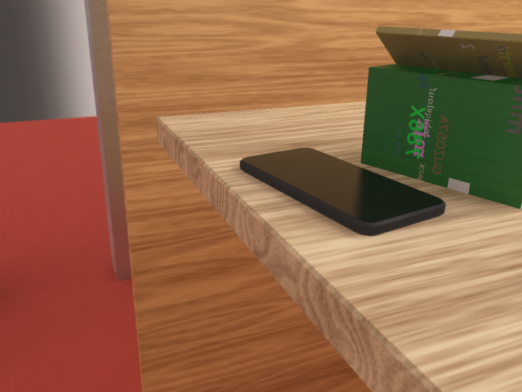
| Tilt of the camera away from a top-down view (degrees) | 69 deg |
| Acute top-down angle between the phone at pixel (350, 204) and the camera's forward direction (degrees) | 32 deg |
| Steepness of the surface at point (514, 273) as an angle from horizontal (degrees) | 0 deg |
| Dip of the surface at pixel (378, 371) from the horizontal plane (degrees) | 90 deg |
